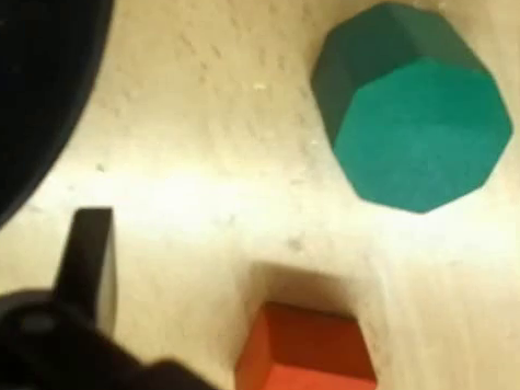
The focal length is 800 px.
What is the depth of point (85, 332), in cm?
11.3
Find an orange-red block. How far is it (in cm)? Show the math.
Location: (304, 373)
Endpoints: (239, 360), (375, 387)
Size in pixels = √((375 - 239)² + (387 - 360)²) = 139 px
Physical size ≈ 4.2 cm
Depth = focal length × physical size / size in pixels = 800 × 4.2 / 139 = 24.2 cm
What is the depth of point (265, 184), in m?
0.23
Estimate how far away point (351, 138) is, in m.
0.18
